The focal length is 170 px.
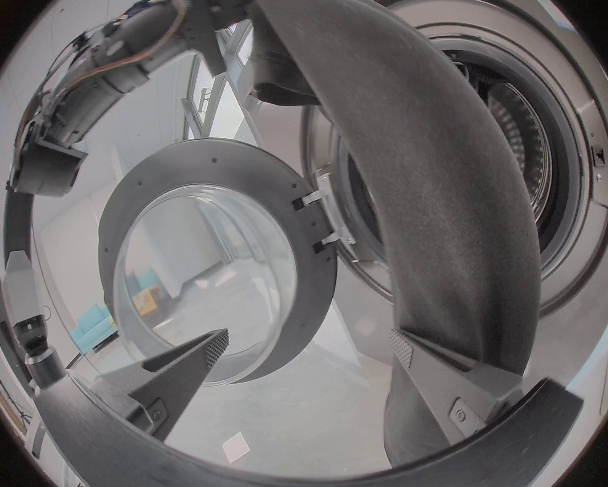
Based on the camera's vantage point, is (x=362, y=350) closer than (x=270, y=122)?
No

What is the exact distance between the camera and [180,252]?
23.2cm

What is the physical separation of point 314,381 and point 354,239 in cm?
47.3

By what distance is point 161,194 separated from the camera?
0.210 metres

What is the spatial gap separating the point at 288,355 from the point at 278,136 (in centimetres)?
42.0

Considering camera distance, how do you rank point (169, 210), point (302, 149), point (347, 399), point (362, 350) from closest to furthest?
point (169, 210) → point (302, 149) → point (347, 399) → point (362, 350)

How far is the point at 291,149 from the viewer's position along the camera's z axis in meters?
0.293

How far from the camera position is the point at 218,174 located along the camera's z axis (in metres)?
0.230

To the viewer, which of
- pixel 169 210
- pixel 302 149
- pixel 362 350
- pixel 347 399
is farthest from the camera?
pixel 362 350

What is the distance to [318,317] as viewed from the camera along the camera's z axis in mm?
303

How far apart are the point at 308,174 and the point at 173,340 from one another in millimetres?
380

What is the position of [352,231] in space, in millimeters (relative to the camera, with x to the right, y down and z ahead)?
(85, -21, 293)

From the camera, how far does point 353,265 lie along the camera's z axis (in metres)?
0.330

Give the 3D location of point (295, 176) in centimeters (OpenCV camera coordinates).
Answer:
(-1.3, -10.4, 26.0)

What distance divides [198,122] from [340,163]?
306.5cm

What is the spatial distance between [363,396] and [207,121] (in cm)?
290.7

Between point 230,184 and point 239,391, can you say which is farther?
point 239,391

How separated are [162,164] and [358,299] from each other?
1.460 feet

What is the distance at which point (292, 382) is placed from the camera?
18.89 inches

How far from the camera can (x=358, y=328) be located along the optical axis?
0.423m

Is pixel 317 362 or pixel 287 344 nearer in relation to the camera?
pixel 287 344

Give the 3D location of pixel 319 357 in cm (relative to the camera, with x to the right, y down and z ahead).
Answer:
(5.3, 40.4, 54.6)

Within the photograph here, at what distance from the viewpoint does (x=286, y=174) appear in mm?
254
